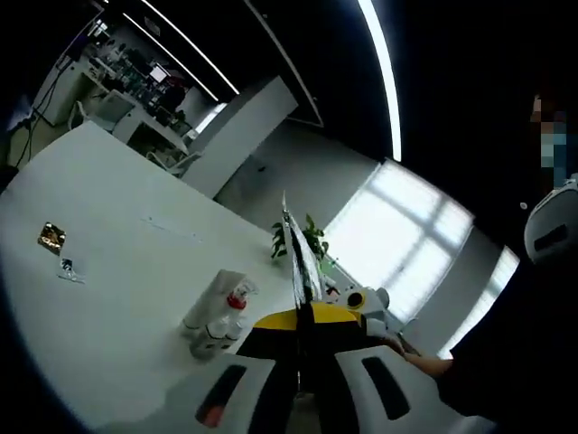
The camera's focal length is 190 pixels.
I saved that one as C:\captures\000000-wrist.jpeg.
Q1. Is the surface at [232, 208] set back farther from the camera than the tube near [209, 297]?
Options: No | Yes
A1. Yes

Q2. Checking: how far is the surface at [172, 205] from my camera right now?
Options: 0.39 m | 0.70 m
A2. 0.70 m

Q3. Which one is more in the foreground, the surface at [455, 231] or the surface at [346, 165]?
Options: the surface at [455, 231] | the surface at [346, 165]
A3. the surface at [455, 231]

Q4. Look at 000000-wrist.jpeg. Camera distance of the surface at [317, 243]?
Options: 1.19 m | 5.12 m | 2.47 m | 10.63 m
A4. 1.19 m

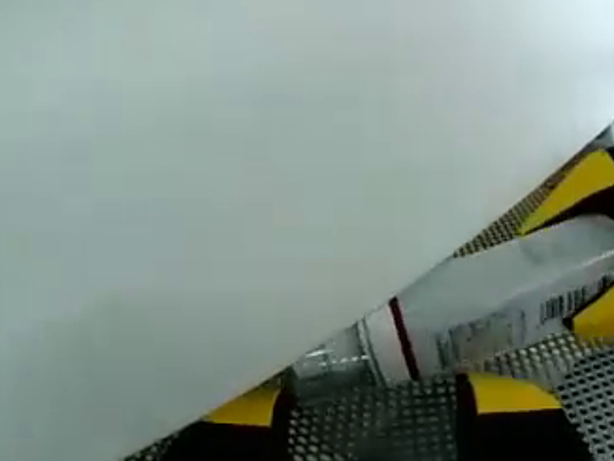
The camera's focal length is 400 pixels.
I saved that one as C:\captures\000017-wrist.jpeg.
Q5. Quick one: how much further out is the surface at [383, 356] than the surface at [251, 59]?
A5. 0.02 m.

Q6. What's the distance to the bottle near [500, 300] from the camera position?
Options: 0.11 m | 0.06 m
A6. 0.11 m

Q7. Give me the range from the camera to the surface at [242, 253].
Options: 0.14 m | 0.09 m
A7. 0.09 m

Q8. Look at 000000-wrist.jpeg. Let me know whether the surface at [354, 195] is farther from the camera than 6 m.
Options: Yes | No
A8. No

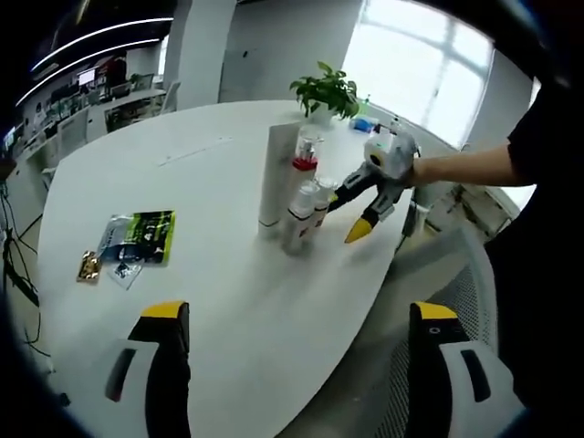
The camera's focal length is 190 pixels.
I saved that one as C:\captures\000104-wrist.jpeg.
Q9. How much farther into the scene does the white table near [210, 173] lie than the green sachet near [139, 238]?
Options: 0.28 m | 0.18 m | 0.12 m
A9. 0.18 m

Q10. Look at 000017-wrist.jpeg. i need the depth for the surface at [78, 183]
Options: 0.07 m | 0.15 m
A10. 0.07 m

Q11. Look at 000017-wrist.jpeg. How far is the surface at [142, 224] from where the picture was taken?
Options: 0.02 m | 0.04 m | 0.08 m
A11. 0.08 m

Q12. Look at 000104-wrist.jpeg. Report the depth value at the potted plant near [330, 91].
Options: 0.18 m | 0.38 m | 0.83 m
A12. 0.83 m

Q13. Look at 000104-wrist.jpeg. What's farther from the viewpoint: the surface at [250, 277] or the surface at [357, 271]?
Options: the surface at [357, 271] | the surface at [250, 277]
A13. the surface at [357, 271]

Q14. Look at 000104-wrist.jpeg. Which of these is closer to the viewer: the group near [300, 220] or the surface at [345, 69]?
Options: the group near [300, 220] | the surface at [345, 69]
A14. the group near [300, 220]

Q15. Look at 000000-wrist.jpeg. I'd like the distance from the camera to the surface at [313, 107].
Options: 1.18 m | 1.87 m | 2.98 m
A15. 2.98 m

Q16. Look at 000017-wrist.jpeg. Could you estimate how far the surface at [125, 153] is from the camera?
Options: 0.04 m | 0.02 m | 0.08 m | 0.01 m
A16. 0.08 m

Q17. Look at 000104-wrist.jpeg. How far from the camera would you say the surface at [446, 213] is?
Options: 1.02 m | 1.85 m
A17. 1.85 m

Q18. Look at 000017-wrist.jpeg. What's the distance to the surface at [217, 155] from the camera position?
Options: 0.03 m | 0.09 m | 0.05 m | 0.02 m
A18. 0.09 m

